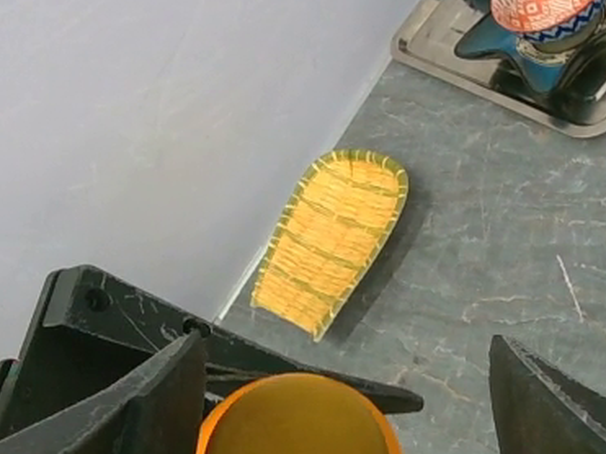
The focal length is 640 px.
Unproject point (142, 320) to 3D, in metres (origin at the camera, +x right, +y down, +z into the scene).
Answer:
(-0.051, 0.031, 0.210)

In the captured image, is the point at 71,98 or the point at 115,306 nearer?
the point at 115,306

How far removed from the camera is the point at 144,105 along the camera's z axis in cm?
74.0

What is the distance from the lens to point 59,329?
0.652 ft

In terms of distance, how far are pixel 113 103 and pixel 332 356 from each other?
0.362 metres

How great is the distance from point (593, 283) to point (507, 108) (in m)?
0.225

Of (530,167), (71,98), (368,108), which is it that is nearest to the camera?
(530,167)

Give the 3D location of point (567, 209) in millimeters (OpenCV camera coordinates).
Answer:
(239, -16, 560)

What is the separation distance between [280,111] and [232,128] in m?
0.070

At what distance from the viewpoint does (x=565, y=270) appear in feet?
1.758

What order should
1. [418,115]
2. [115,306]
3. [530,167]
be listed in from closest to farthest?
[115,306] < [530,167] < [418,115]

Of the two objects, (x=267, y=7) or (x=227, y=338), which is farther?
(x=267, y=7)

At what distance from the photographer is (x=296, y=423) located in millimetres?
136

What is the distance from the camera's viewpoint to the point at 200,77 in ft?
2.510

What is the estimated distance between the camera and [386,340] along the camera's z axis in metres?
0.627

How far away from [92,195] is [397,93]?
1.234 feet

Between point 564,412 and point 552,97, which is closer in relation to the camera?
point 564,412

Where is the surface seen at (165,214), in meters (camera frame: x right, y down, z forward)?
(-0.166, -0.014, 0.797)

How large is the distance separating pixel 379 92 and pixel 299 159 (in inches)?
5.83

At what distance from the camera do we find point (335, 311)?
655mm

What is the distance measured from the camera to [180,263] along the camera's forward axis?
2.729 feet

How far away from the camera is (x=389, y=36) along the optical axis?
2.872 ft

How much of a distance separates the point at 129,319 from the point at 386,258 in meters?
0.489
